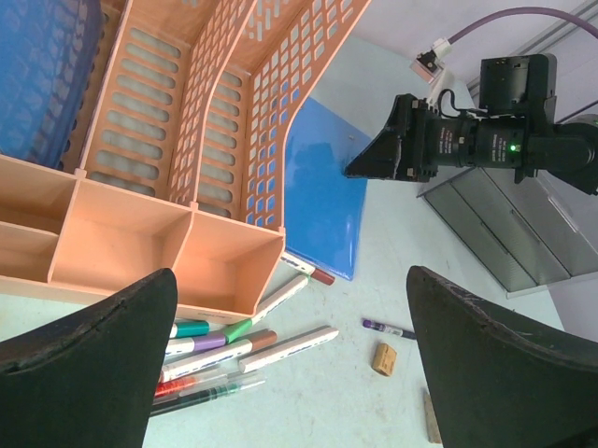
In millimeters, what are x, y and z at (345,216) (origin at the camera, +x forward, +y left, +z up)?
(530, -60, 10)

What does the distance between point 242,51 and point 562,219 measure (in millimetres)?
487

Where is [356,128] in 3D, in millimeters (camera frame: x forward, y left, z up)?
(617, -88, 147)

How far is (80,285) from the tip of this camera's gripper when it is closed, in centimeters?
21.9

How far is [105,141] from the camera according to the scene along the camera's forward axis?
0.37 m

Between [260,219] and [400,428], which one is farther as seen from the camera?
[400,428]

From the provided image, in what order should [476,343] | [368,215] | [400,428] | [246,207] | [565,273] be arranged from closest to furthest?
[476,343] → [246,207] → [400,428] → [368,215] → [565,273]

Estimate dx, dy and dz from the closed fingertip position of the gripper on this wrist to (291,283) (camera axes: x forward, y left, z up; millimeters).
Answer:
(284, 5, -46)

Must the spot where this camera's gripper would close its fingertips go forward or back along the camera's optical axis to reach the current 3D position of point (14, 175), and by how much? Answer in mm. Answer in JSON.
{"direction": "forward", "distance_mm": 102}

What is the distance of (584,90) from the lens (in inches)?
31.46

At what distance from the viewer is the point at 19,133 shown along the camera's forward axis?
0.852 ft

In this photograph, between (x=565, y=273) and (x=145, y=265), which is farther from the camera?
(x=565, y=273)

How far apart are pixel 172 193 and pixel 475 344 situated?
32.5 centimetres

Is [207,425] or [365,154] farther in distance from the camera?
[365,154]

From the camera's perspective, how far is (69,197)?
0.918 feet

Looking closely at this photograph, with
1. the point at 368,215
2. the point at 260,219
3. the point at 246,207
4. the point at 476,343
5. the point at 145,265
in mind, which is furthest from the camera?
the point at 368,215

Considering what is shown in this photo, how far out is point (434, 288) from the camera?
11.8 centimetres

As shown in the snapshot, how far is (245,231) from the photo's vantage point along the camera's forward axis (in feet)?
1.08

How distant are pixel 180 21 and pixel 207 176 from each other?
0.18m

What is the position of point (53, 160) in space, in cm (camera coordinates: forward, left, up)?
(32.0, 19.8, 5.2)

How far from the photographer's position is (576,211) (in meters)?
0.58

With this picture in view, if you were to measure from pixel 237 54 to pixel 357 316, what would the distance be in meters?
0.35

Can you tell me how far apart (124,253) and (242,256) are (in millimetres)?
103

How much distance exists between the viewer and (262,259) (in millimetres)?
357

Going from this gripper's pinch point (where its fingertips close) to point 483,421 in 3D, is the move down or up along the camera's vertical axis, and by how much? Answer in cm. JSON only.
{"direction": "down", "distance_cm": 2.6}

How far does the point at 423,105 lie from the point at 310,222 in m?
0.19

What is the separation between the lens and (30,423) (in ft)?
0.22
